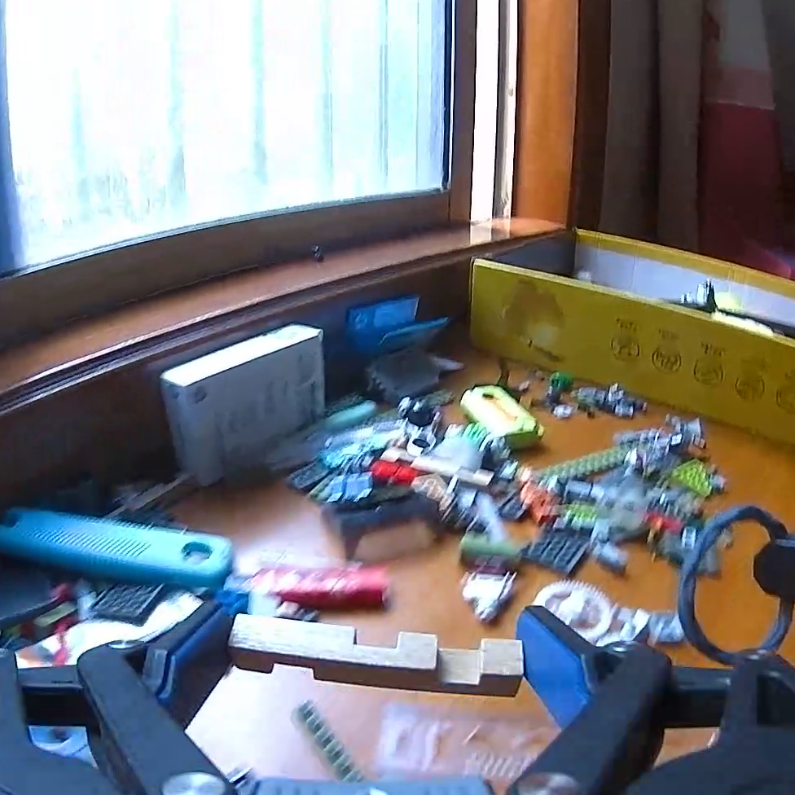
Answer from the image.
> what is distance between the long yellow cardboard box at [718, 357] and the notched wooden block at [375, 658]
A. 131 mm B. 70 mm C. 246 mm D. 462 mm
D. 462 mm
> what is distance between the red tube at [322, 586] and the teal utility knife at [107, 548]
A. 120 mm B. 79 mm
A. 120 mm
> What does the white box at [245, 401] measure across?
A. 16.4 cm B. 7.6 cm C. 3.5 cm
B. 7.6 cm
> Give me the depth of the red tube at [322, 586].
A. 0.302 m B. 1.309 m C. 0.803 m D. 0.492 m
A. 0.302 m
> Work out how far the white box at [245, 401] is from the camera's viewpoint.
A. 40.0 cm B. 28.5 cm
A. 40.0 cm
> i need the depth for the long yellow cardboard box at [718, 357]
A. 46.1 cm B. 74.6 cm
A. 46.1 cm
